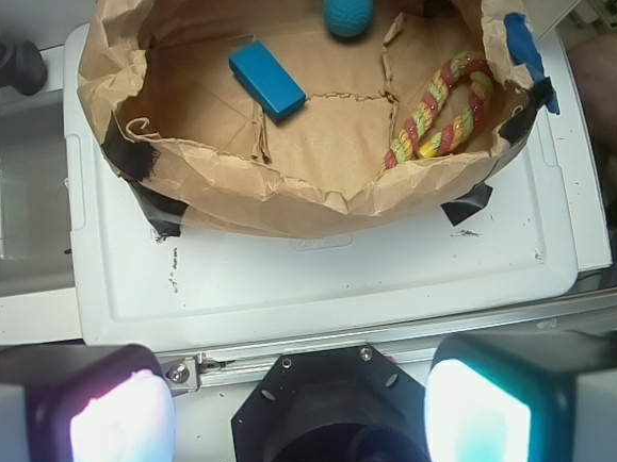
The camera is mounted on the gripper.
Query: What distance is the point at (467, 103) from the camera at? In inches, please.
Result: 11 inches
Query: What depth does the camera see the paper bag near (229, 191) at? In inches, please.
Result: 6 inches
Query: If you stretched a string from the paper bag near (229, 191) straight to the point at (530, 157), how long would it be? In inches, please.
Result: 11 inches
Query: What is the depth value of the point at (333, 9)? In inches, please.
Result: 11 inches
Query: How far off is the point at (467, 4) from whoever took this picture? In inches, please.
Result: 10 inches
